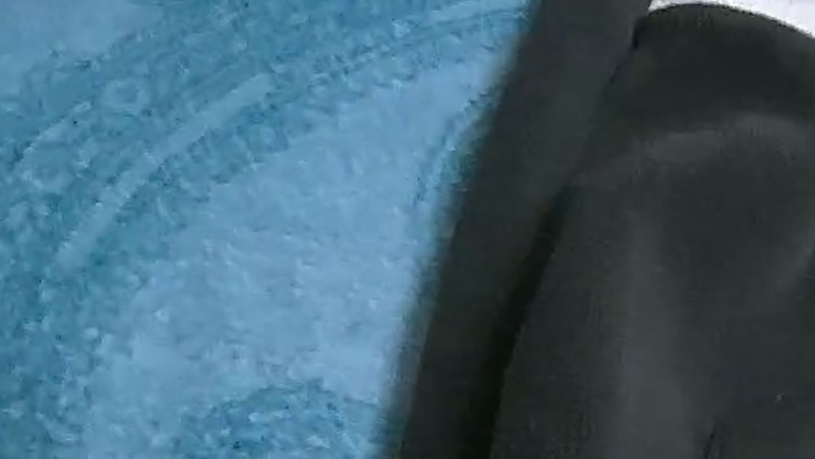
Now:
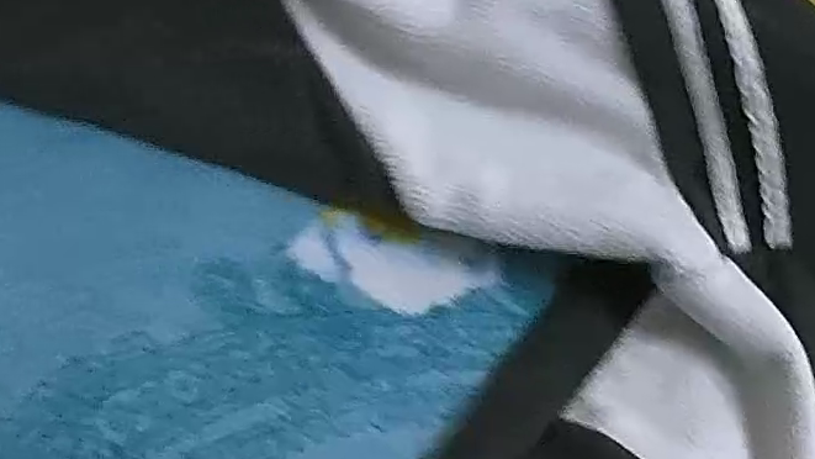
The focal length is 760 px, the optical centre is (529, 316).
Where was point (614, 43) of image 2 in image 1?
out of view
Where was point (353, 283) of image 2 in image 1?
out of view
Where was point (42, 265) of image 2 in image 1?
out of view
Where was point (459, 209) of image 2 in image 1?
out of view
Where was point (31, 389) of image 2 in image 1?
out of view
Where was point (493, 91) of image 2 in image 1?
out of view
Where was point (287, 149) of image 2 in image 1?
out of view
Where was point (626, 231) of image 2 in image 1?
out of view
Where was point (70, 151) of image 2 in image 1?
out of view
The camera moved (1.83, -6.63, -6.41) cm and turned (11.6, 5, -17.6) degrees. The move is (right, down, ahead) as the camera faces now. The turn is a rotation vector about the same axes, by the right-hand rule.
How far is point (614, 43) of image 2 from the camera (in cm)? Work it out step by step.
In image 1: out of view, so can't triangulate
Estimated depth ≈ 25.9 cm
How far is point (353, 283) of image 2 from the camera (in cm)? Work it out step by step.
In image 1: out of view, so can't triangulate
Estimated depth ≈ 24.9 cm
